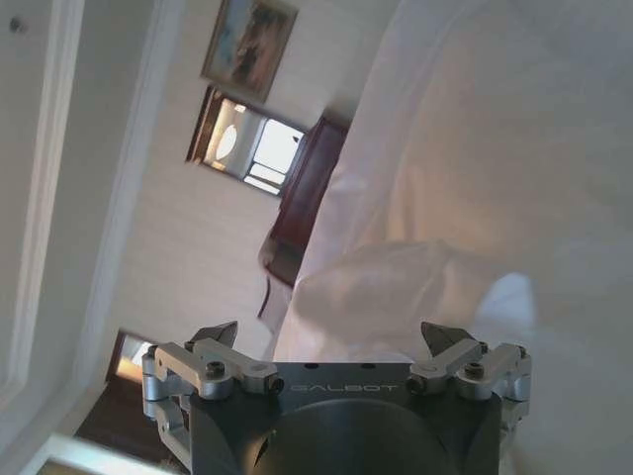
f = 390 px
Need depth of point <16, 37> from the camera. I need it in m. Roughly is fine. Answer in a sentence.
From where the picture was taken, point <16, 37> is about 2.1 metres away.
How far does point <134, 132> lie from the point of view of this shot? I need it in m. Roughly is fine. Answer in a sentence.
Point <134, 132> appears at a camera distance of 3.6 metres.
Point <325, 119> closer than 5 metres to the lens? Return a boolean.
true
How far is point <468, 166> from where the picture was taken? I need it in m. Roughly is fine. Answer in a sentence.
The picture puts point <468, 166> at a depth of 0.4 metres.
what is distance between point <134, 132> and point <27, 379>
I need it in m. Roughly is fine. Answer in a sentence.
Going straight from point <134, 132> to point <27, 379> covers 2.5 metres.
